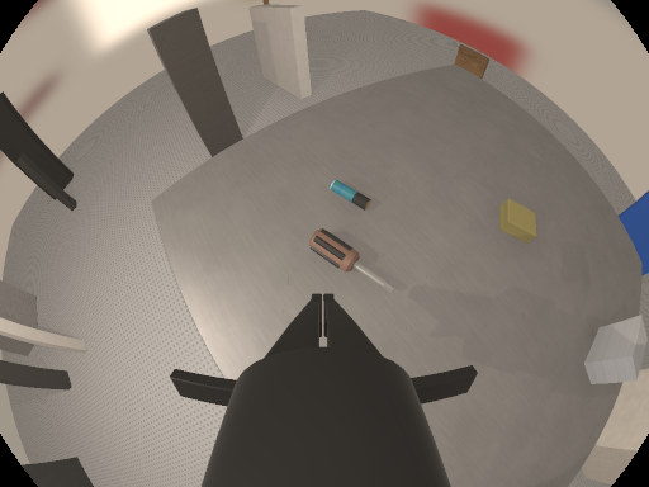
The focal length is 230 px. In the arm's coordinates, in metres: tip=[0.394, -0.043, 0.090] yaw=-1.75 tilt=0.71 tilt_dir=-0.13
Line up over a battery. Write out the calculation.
Battery: at (350, 194)
Going straight down, the gripper lands at: (326, 314)
Error right in the picture ≈ 0.030 m
Error up in the picture ≈ 0.128 m
Picture right, in the arm's axes = (cos(yaw), sin(yaw)) = (cos(-1.75), sin(-1.75)) = (-0.178, -0.984)
Picture up, in the arm's axes = (-sin(yaw), cos(yaw)) = (0.984, -0.178)
Move = error right × picture right + error up × picture up = 0.030 × (-0.178, -0.984) + 0.128 × (0.984, -0.178) = (0.121, -0.052) m
Target = tip + move = (0.394, -0.043) + (0.121, -0.052) = (0.515, -0.095) m
Distance to move = √(0.121² + (-0.052)²) = 0.132 m
Lined up before moving (within 0.02 m)? 0.132 ≥ 0.02, so no
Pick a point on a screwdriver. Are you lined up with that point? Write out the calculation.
Screwdriver: at (341, 255)
Going straight down, the gripper lands at: (326, 314)
Error right in the picture ≈ 0.016 m
Error up in the picture ≈ 0.052 m
Picture right, in the arm's axes = (cos(yaw), sin(yaw)) = (cos(-1.75), sin(-1.75)) = (-0.178, -0.984)
Picture up, in the arm's axes = (-sin(yaw), cos(yaw)) = (0.984, -0.178)
Move = error right × picture right + error up × picture up = 0.016 × (-0.178, -0.984) + 0.052 × (0.984, -0.178) = (0.048, -0.025) m
Target = tip + move = (0.394, -0.043) + (0.048, -0.025) = (0.442, -0.068) m
Distance to move = √(0.048² + (-0.025)²) = 0.054 m
Lined up (within 0.02 m)? 0.054 ≥ 0.02, so no
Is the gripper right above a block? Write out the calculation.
Block: at (517, 221)
Going straight down, the gripper lands at: (326, 314)
Error right in the picture ≈ 0.245 m
Error up in the picture ≈ 0.088 m
Picture right, in the arm's axes = (cos(yaw), sin(yaw)) = (cos(-1.75), sin(-1.75)) = (-0.178, -0.984)
Picture up, in the arm's axes = (-sin(yaw), cos(yaw)) = (0.984, -0.178)
Move = error right × picture right + error up × picture up = 0.245 × (-0.178, -0.984) + 0.088 × (0.984, -0.178) = (0.043, -0.257) m
Target = tip + move = (0.394, -0.043) + (0.043, -0.257) = (0.437, -0.300) m
Distance to move = √(0.043² + (-0.257)²) = 0.261 m
Lined up (within 0.02 m)? 0.261 ≥ 0.02, so no
